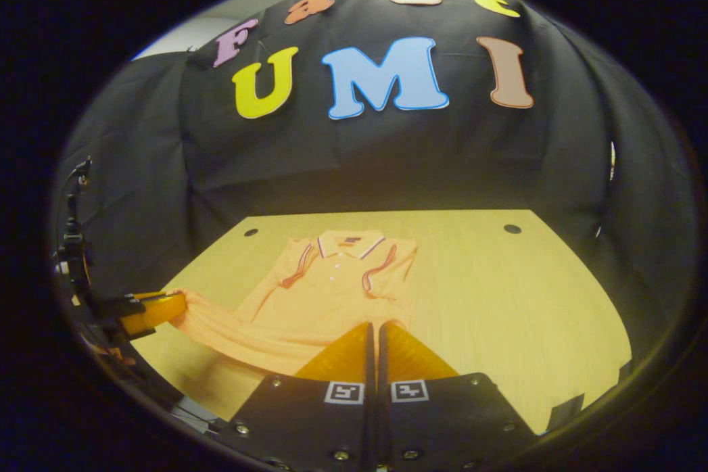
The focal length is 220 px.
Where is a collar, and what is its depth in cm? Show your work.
Location: (354, 243)
Endpoints: (318, 244), (377, 244)
Size in pixels = 377 - 318 = 59 px
Physical size ~ 15.4 cm
Distance = focal length * physical size / size in pixels = 220 * 15.4 / 59 = 57.4 cm
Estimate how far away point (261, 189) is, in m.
0.726
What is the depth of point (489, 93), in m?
0.425
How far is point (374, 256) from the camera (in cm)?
49.2
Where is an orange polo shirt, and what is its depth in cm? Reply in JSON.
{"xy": [333, 287], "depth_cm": 40.9}
